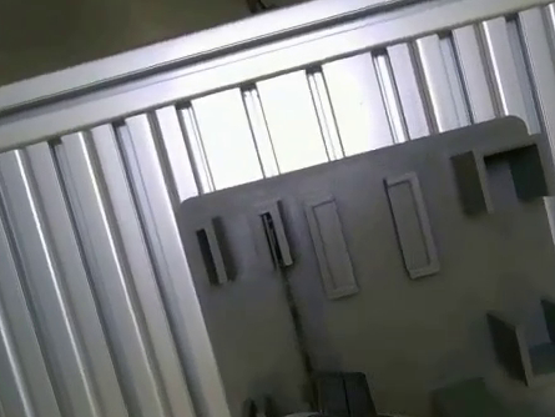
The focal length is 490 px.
Operator: What depth would a depth sensor at the camera report for the grey tray at <405, 331> (centimeters)?
Robot: 27.8 centimeters
Operator: Camera distance of the spot at pixel <490, 121> (centimeters)?
Robot: 27.9 centimeters
Operator: What is the direct line distance between the grey tray at <405, 331> and the spot at pixel <439, 13> (centimeters)?
Robot: 18.6 centimeters
Operator: Measure the spot at pixel <55, 217> to the spot at pixel <278, 49>, straight line. (in centimeters)
Robot: 16.6 centimeters
Operator: distance camera the spot at pixel <489, 237>
(in centimeters)
Robot: 27.6 centimeters
Operator: For this image, determine the depth of the spot at pixel <439, 13>. (in centimeters)
Robot: 28.6 centimeters
Operator: What's the z-distance of the spot at pixel <142, 144> from the camera (centimeters)?
Robot: 29.7 centimeters
Operator: The spot at pixel <278, 49> is how far from the camera (centimeters)?
Robot: 29.3 centimeters
